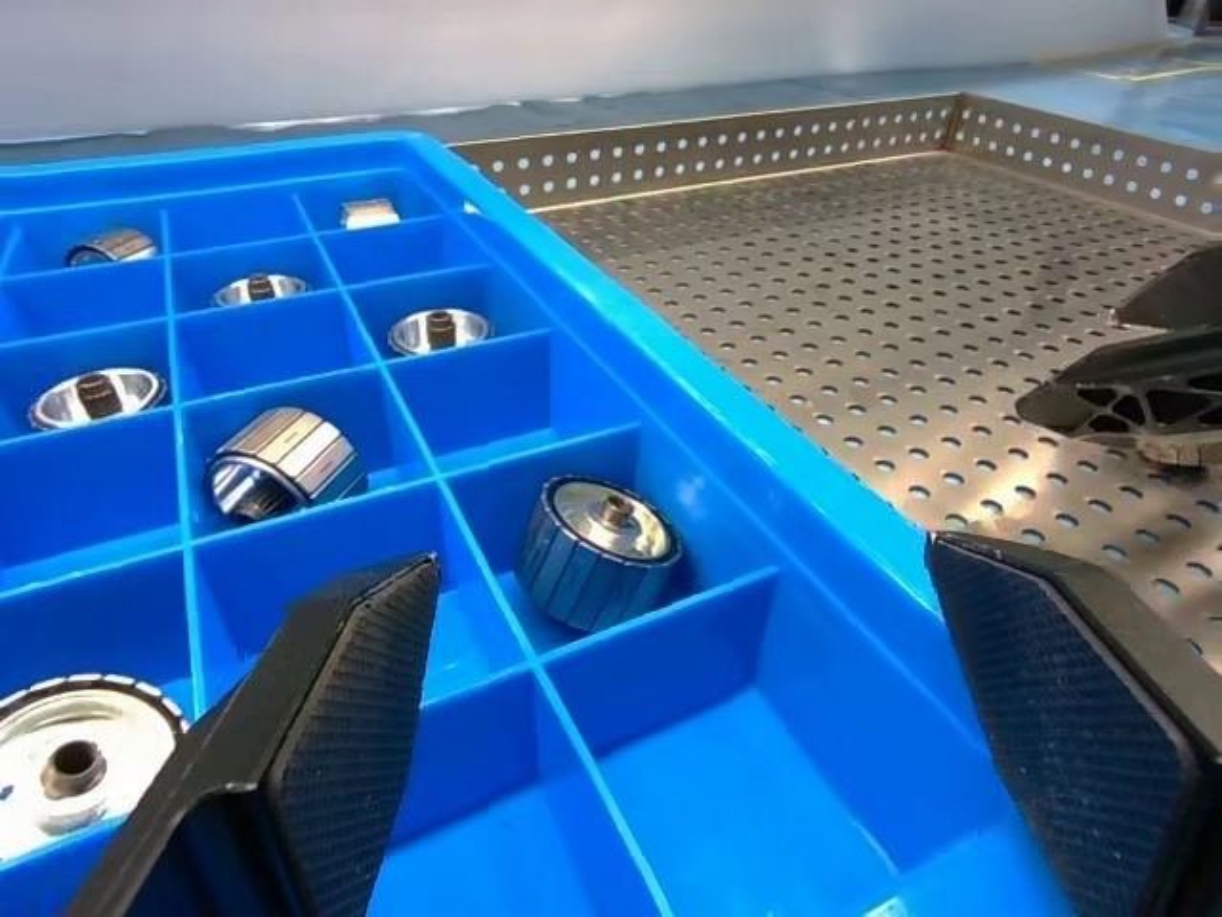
### Determine whether the metal roller at pixel (600, 554) is narrower than 8 cm.
Yes.

### Depth reading at the metal roller at pixel (600, 554)? A rough figure will do.
18 cm.

